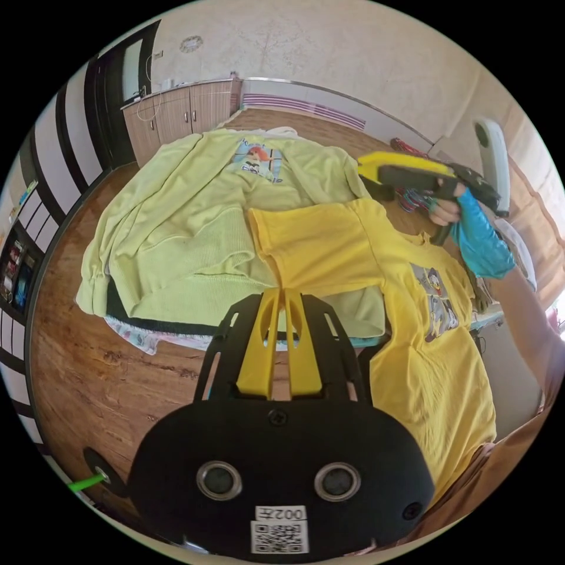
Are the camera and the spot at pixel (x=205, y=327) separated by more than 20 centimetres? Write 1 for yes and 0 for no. 1
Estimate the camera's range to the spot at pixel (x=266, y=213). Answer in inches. 10.2 inches
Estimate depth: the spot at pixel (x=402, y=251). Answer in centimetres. 32.0 centimetres
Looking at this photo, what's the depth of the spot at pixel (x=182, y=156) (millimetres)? 288 millimetres
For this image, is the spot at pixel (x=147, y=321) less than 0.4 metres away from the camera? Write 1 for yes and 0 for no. 1
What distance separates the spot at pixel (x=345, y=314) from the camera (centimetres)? 23.8 centimetres
